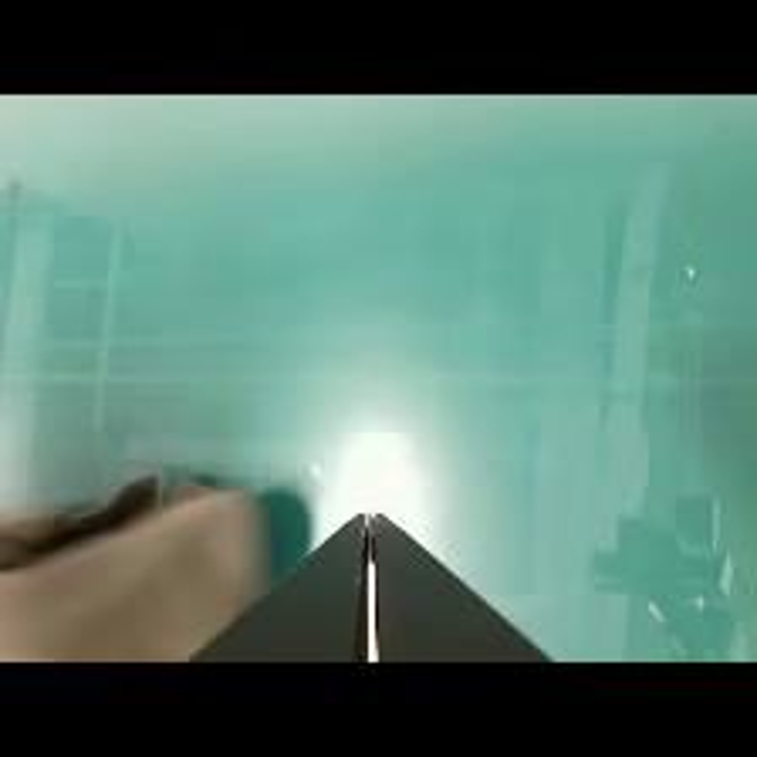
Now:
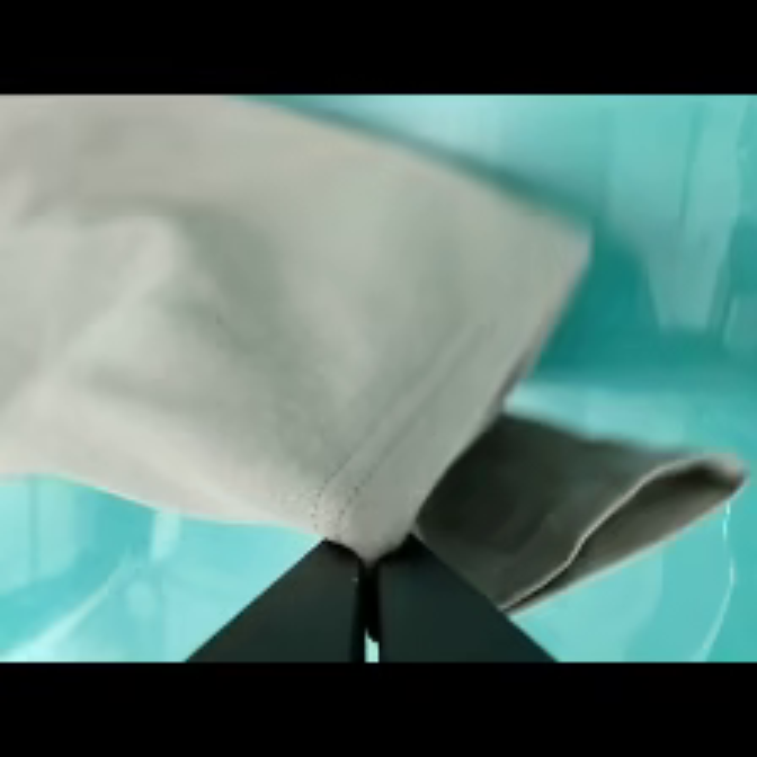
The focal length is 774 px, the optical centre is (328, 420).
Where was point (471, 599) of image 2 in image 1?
on the gripper
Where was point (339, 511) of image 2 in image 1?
moved
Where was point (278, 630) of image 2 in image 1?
on the gripper
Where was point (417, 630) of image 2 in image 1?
on the gripper
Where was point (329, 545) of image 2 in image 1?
on the gripper
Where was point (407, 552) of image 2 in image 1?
on the gripper
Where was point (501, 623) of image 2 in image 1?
on the gripper
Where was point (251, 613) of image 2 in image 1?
on the gripper
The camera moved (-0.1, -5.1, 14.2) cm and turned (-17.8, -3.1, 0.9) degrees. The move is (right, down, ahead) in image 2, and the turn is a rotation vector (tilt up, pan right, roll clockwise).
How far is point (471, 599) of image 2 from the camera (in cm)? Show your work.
In image 1: it moves with the camera, so can't triangulate
Depth ≈ 12.1 cm
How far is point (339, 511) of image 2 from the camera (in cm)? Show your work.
In image 1: it moved, so can't triangulate
Depth ≈ 14.6 cm
